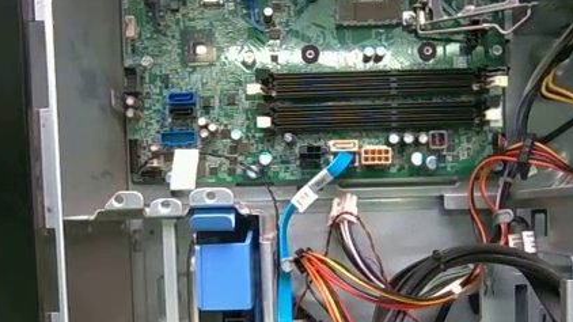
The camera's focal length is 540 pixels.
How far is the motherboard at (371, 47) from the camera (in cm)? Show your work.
Real size ≈ 24.8 cm
Opposite edges: (124, 47), (505, 47)
Size in the image = 505 - 124 = 381 px
Depth = focal length * real size / size in the image = 540 * 24.8 / 381 = 35.1 cm
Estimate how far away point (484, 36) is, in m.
0.346
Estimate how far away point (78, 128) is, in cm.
28.6
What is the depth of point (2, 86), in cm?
19.5
